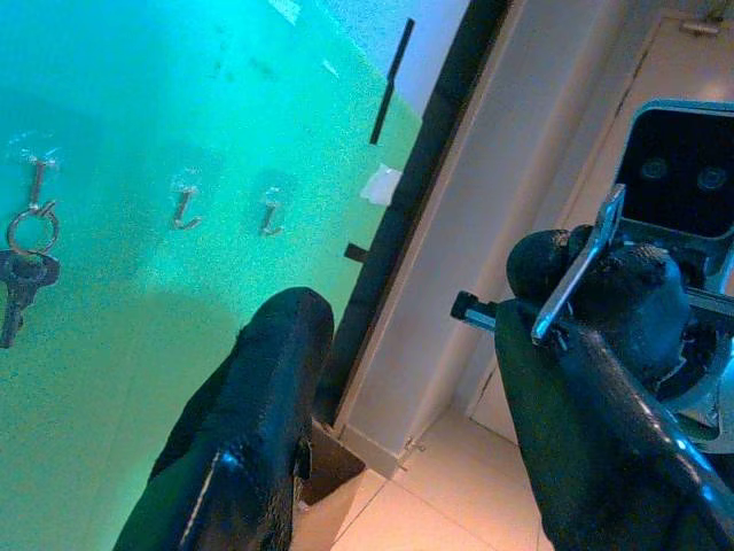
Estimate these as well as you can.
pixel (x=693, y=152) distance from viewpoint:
6.2 inches.
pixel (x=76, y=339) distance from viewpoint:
11.1 inches.
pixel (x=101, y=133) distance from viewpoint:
9.4 inches.
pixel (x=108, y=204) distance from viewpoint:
10.3 inches.
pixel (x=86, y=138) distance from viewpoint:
9.2 inches.
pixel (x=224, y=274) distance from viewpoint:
14.9 inches.
